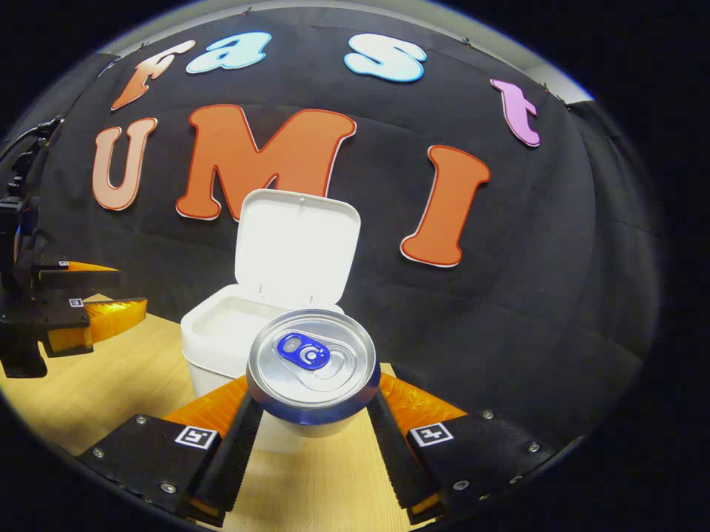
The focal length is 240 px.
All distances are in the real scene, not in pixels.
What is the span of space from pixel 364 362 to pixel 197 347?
210 millimetres

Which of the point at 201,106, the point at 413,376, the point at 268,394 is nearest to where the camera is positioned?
the point at 268,394

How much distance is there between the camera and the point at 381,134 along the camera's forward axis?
0.39 m

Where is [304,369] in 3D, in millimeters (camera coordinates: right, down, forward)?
(-19, 47, 85)

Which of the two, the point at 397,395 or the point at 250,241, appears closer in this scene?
the point at 397,395

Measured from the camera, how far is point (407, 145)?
405 millimetres

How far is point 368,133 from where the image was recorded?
0.39m

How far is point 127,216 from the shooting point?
14.99 inches

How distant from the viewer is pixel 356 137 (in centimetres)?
38.9

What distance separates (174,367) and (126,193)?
0.51 metres

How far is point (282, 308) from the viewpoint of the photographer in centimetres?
35.8

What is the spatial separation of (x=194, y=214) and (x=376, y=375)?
1.634ft

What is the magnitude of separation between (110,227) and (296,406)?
741 mm

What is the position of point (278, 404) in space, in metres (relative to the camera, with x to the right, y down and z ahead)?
(-0.027, 0.062, 0.074)

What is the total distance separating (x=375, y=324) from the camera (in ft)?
1.91

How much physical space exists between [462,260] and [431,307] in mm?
152

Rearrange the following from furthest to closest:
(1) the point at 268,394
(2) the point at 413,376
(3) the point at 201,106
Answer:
(2) the point at 413,376 > (3) the point at 201,106 > (1) the point at 268,394

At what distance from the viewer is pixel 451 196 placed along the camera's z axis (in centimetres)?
45.0

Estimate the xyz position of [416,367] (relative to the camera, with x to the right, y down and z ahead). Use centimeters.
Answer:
(20.3, 35.1, 66.2)

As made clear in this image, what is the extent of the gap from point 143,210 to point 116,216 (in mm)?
128

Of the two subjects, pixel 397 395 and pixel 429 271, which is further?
pixel 429 271

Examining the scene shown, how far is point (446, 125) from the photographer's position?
0.39 metres

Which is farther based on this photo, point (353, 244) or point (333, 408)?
point (353, 244)
